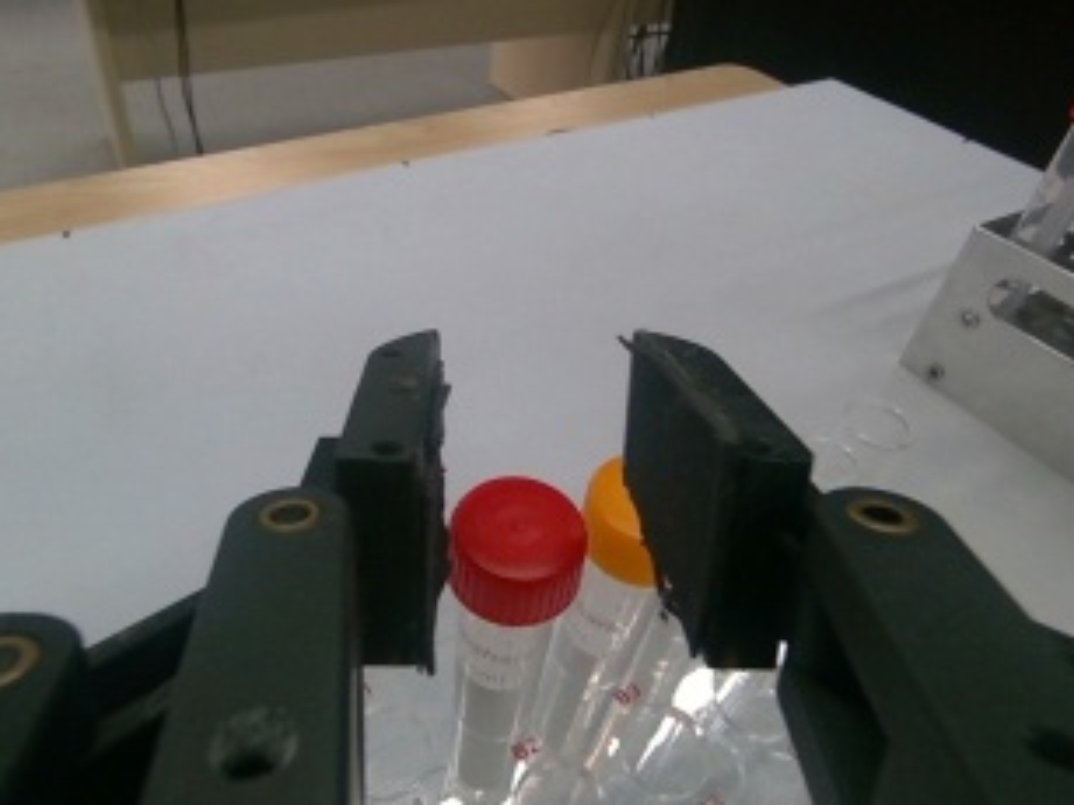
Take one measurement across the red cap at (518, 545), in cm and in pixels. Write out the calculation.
Actual span ≈ 1.9 cm
Edges: (514, 625), (522, 478)
Span in the image = √((522 − 514)² + (625 − 478)²) = 147 px
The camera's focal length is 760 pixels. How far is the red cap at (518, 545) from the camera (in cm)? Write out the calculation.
Distance from the camera = focal length × actual span ÷ span in the image = 760 × 1.9 ÷ 147 = 9.8 cm
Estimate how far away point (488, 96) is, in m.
2.374
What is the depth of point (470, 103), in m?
2.317
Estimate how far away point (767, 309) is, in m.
0.382
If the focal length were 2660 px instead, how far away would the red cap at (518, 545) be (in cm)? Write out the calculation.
Distance from the camera = focal length × actual span ÷ span in the image = 2660 × 1.9 ÷ 147 = 34.4 cm
